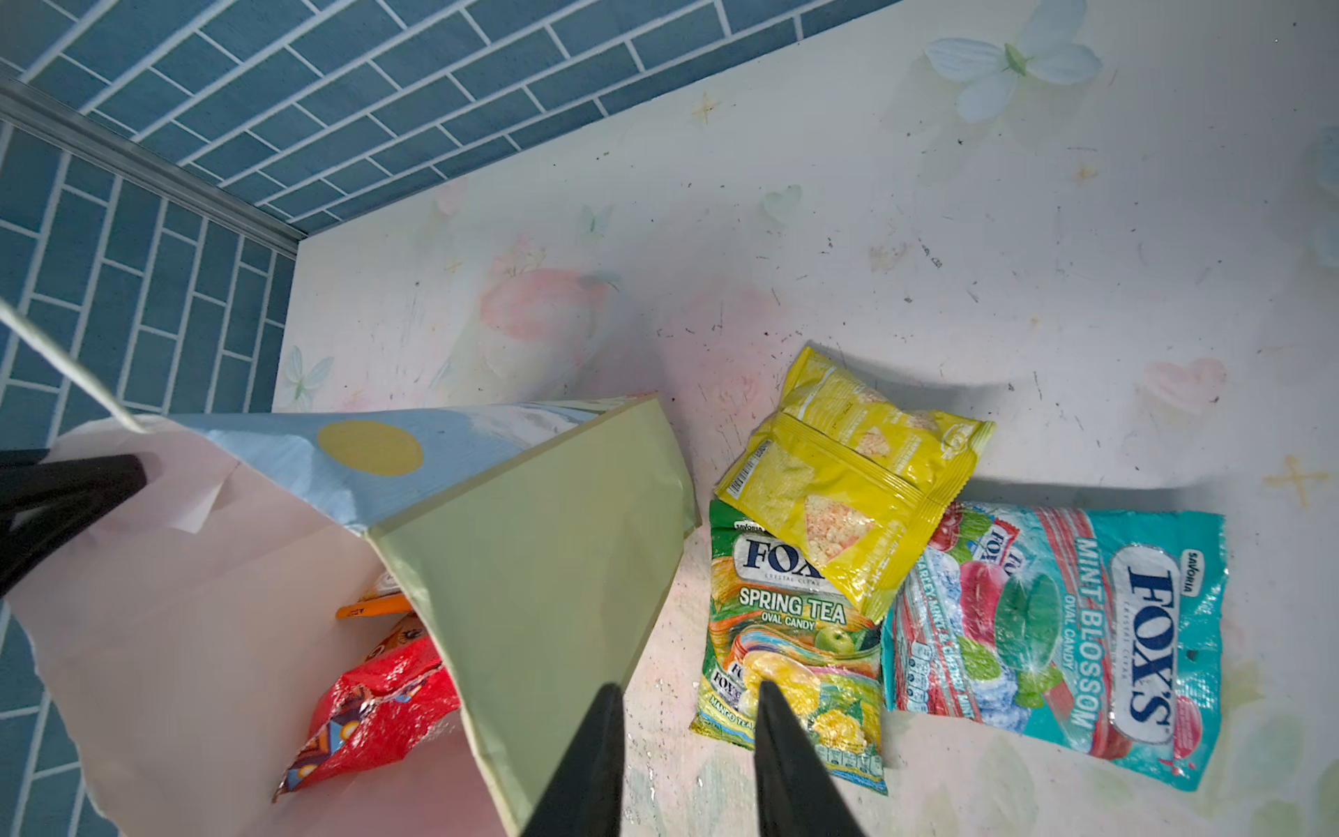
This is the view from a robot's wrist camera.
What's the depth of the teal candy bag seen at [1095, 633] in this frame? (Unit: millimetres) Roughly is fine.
~256 millimetres
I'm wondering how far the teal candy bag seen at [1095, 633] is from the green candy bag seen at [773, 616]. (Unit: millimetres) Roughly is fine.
~176 millimetres
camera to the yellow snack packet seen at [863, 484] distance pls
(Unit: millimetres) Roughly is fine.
~299 millimetres
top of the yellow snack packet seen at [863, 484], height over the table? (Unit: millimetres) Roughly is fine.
~51 millimetres
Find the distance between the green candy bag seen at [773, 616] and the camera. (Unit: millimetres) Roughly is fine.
~322 millimetres
